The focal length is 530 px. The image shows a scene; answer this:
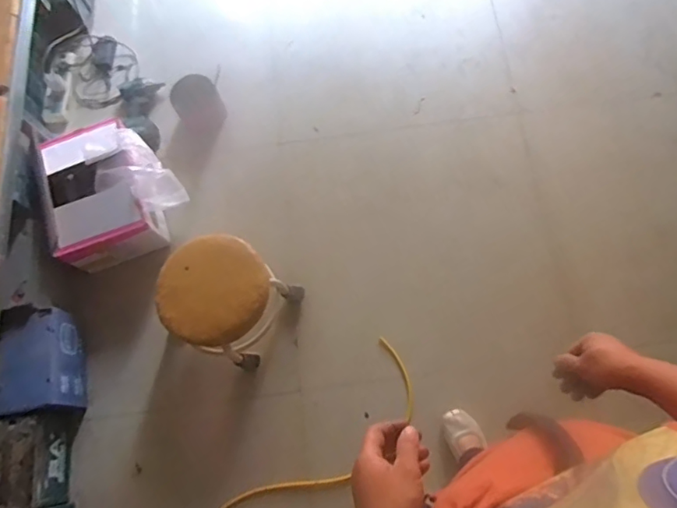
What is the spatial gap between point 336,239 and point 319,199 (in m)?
0.152

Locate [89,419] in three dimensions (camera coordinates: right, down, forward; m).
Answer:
(-0.663, 0.443, 1.462)

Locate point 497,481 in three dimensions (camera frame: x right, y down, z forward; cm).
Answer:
(13.5, 19.3, 44.1)

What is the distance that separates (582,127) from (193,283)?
1.290 meters

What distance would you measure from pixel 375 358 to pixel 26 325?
2.958 feet

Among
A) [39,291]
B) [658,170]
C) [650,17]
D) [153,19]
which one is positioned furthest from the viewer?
[153,19]

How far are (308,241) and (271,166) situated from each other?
0.290m

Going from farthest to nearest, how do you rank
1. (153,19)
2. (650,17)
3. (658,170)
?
(153,19) > (650,17) > (658,170)

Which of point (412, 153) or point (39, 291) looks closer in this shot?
point (39, 291)

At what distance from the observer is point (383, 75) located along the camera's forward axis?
1790mm

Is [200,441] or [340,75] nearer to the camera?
[200,441]

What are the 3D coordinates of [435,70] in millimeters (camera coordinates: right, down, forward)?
(324, -613, 1743)

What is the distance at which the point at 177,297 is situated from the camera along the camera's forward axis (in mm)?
1342

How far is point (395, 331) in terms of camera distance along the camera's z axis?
1.539m

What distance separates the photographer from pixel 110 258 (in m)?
1.578

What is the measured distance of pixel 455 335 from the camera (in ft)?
5.106

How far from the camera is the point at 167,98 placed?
1817mm

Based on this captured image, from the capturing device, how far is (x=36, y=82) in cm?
173.8

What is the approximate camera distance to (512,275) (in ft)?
5.224

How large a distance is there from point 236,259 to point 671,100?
4.765ft

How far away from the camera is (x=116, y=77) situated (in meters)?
1.870

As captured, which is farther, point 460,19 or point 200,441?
point 460,19

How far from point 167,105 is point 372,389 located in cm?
115.4
